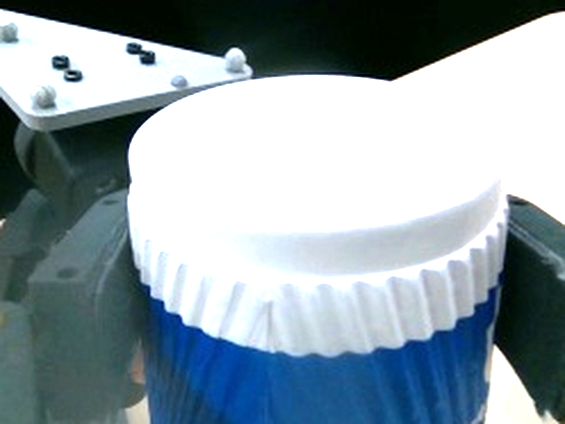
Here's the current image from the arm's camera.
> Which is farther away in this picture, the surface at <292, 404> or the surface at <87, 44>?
The surface at <87, 44>.
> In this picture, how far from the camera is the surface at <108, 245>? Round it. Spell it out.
Eight centimetres.
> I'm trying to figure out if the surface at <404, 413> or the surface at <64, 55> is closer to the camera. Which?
The surface at <404, 413>.
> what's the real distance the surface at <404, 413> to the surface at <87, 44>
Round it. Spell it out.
Twelve centimetres.
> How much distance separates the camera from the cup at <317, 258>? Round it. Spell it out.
Six centimetres.
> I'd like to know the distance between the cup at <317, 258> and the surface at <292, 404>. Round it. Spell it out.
Two centimetres.
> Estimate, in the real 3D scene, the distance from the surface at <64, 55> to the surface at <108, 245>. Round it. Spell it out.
Eight centimetres.
